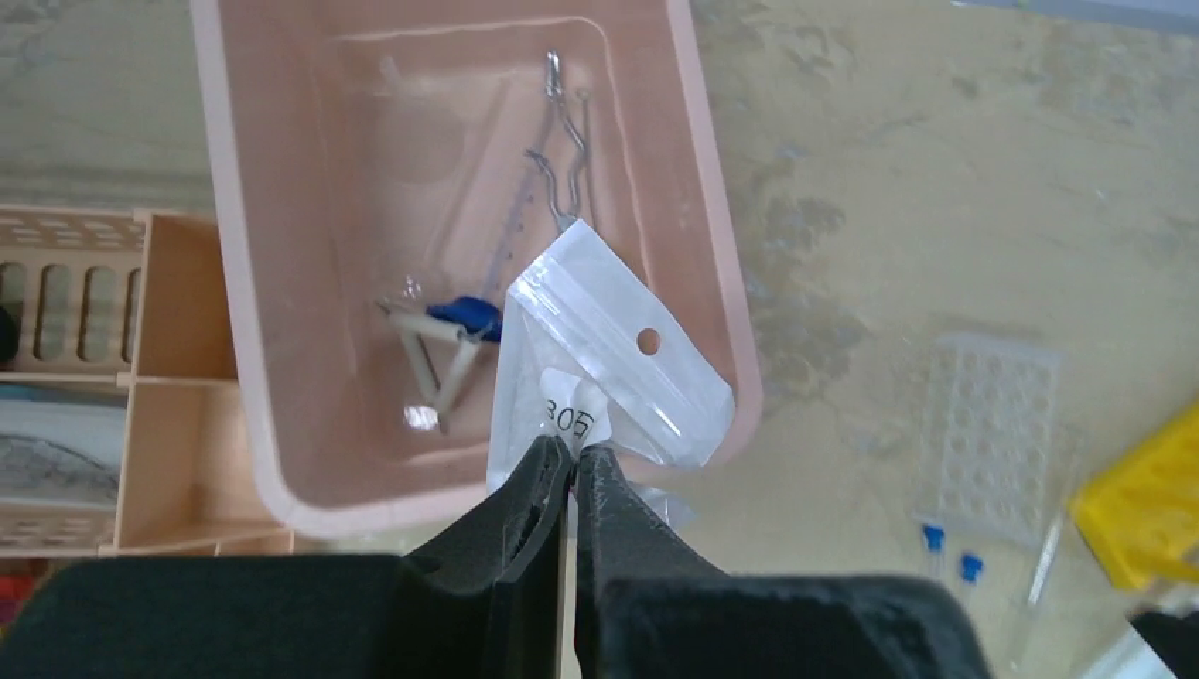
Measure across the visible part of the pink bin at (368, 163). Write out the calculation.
True span ≈ 21.2 cm
Edges: (227, 274), (724, 196)
Span in pixels = √((724 − 227)² + (274 − 196)²) = 503 px
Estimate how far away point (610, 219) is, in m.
0.412
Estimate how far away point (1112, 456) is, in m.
0.451
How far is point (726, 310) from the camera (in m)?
0.269
